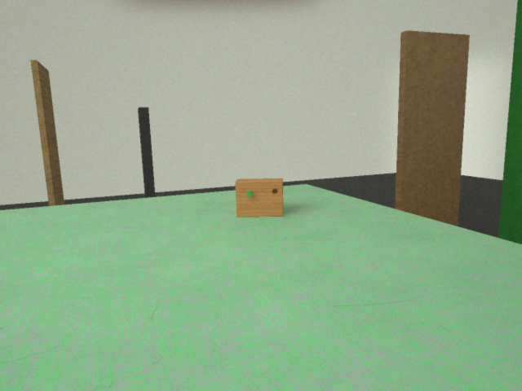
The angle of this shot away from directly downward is 80 deg.
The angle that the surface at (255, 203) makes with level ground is 90 deg.
